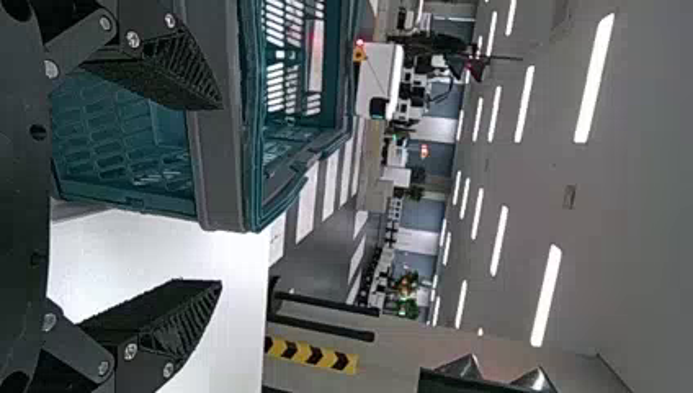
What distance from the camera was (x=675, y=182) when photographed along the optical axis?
2.323 m

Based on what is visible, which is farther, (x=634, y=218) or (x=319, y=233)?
(x=319, y=233)

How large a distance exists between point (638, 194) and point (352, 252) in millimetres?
5068

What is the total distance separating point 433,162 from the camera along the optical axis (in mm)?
11543

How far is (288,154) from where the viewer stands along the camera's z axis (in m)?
0.362

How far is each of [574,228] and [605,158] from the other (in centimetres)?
77.7

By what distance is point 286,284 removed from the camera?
325.4 centimetres

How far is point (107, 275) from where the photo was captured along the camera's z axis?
12.38 inches

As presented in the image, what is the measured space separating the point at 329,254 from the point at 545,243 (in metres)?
2.752

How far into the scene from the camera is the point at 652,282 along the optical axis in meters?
2.388

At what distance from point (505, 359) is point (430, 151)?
30.828 ft

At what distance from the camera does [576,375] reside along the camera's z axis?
257.1cm

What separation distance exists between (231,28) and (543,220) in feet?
16.352

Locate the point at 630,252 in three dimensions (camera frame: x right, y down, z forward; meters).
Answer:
(2.160, 0.443, 2.677)

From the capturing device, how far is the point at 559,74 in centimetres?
463.2

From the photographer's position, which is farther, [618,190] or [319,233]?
[319,233]

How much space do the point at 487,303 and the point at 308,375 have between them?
190.42 inches

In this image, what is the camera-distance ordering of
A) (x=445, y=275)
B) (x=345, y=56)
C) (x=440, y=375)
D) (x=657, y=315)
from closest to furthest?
(x=345, y=56), (x=440, y=375), (x=657, y=315), (x=445, y=275)

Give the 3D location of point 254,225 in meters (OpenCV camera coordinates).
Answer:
(-0.059, 0.019, 0.228)

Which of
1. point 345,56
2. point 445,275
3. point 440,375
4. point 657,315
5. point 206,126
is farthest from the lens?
point 445,275

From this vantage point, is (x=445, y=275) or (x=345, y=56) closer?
(x=345, y=56)

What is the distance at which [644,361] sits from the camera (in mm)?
2361

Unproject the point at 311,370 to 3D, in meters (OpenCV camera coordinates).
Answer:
(-0.253, 1.263, 2.534)
